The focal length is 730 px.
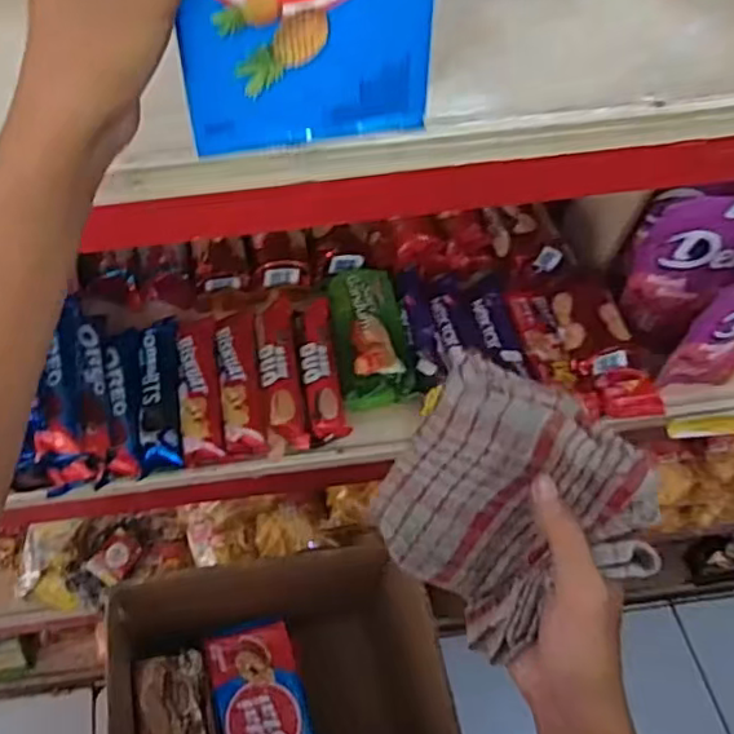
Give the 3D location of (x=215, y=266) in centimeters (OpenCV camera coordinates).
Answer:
(-17.6, -11.4, 80.9)

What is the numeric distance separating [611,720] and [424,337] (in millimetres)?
489

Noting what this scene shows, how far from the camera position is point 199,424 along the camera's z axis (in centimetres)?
72.3

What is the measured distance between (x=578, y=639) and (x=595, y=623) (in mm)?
11

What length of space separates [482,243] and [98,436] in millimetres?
477

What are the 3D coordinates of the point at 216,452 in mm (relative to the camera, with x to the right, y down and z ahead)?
(-155, 86, 721)

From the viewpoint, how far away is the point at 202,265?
813mm

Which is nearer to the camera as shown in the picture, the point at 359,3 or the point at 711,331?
the point at 359,3

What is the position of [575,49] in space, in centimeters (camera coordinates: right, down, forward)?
(13.2, -20.9, 50.2)

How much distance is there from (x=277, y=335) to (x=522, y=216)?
0.986ft

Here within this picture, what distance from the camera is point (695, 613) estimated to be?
162.9 cm

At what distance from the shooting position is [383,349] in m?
0.776

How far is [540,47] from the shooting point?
50.3 cm

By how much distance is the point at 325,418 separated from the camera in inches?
29.49

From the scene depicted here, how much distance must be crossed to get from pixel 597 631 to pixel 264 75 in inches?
11.99

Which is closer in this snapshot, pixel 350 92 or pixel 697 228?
pixel 350 92

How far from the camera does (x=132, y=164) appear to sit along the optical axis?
1.306 feet

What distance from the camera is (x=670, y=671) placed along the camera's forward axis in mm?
1643

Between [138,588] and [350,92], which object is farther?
[138,588]

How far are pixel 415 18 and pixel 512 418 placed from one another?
0.199 m

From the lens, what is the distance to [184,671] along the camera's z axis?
3.073 ft

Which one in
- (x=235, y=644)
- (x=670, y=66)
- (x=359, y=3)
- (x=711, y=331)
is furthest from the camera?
(x=235, y=644)

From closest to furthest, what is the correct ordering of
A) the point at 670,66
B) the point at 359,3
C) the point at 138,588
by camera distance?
the point at 359,3, the point at 670,66, the point at 138,588
